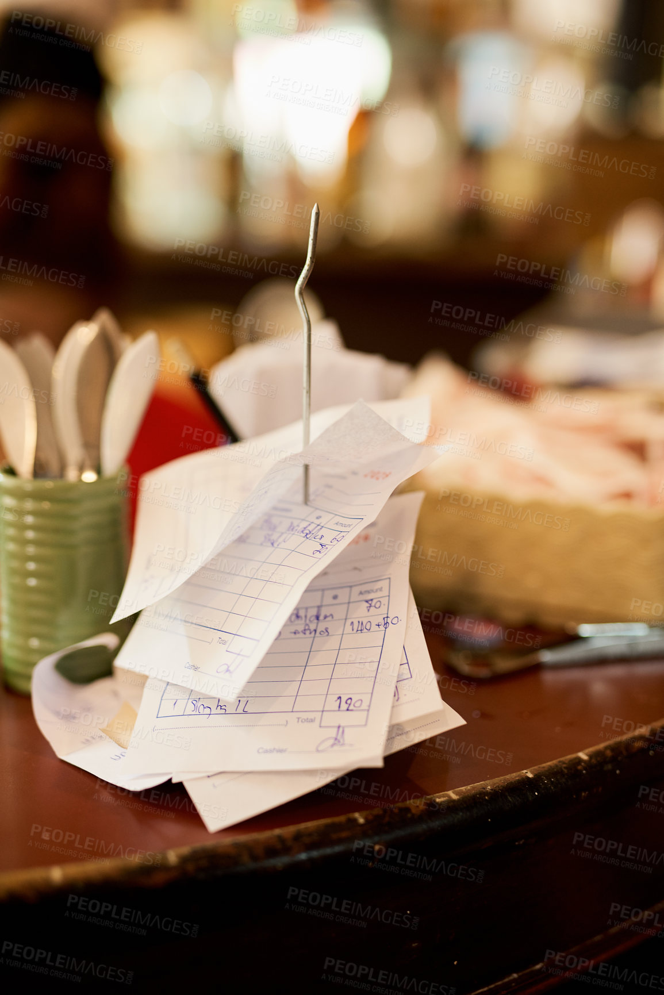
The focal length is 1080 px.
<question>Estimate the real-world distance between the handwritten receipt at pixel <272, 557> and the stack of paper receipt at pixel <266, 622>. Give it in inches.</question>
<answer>Around 1.1 inches</answer>
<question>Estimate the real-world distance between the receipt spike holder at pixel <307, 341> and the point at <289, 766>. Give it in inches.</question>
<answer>Around 5.8 inches</answer>
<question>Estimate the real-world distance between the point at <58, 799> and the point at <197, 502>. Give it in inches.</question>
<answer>Around 4.7 inches</answer>
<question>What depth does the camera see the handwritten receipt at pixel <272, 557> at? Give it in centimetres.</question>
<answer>Around 38.6 centimetres</answer>
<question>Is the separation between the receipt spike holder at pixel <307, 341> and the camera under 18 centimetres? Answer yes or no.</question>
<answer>No</answer>
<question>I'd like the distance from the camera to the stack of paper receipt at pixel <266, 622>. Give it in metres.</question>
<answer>Around 0.367 metres</answer>
